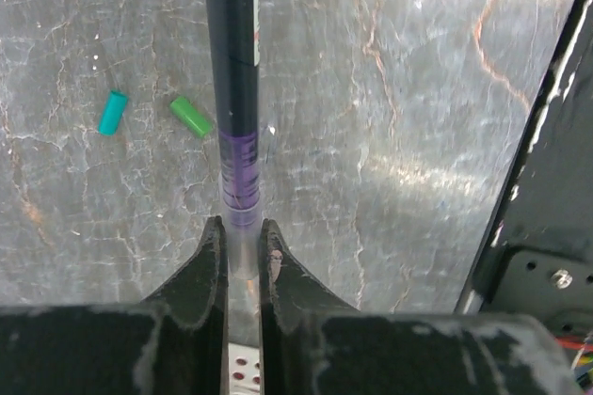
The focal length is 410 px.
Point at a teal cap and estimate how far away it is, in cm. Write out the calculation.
Pixel: (117, 102)
Edge pixels: (104, 135), (120, 92)
Size in the image = sqrt((120 - 104)^2 + (135 - 92)^2) = 46 px
Actual size ≈ 3.2 cm
Distance = focal length * actual size / size in the image = 410 * 3.2 / 46 = 28.5 cm
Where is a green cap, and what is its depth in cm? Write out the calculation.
Pixel: (194, 120)
Edge pixels: (174, 100), (206, 133)
Size in the image = sqrt((206 - 174)^2 + (133 - 100)^2) = 46 px
Actual size ≈ 3.1 cm
Distance = focal length * actual size / size in the image = 410 * 3.1 / 46 = 27.6 cm
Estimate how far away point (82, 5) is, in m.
0.273
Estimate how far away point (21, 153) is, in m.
0.307
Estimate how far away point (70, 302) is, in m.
0.338
